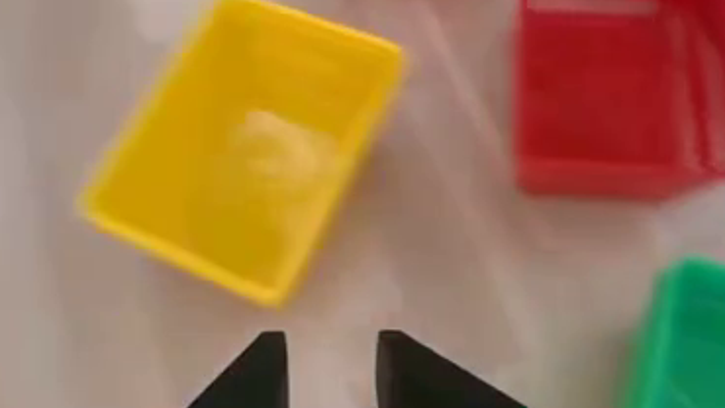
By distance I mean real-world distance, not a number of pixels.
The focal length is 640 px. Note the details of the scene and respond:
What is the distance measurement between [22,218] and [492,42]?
32.3 cm

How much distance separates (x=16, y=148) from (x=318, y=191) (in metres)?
0.205

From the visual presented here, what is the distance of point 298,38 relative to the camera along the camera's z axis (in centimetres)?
36.7

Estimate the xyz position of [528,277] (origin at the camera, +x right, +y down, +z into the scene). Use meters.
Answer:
(0.091, 0.042, 0.369)

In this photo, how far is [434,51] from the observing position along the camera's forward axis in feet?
1.420

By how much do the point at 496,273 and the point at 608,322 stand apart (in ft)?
0.208

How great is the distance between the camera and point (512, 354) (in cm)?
35.0

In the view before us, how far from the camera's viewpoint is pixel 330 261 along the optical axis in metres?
0.368

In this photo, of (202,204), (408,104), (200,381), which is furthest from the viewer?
(408,104)

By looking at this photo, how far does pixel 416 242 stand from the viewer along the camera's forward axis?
0.375 m

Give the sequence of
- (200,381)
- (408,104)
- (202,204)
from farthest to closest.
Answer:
(408,104) > (202,204) > (200,381)

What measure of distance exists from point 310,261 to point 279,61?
4.86 inches

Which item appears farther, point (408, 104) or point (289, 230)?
point (408, 104)

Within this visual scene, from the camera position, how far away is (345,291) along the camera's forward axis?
361 millimetres

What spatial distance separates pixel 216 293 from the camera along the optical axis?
35.8 centimetres

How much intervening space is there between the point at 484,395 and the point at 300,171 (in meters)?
0.311

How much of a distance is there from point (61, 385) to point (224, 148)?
0.170 m

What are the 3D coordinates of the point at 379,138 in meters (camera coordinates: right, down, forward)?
(0.009, -0.040, 0.404)

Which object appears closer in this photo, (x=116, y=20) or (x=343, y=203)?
(x=343, y=203)

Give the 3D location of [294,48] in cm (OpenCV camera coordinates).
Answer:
(-4.1, -9.1, 37.7)

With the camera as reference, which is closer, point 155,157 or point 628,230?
point 155,157

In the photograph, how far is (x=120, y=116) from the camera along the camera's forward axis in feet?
1.336

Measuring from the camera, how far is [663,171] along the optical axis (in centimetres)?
35.3
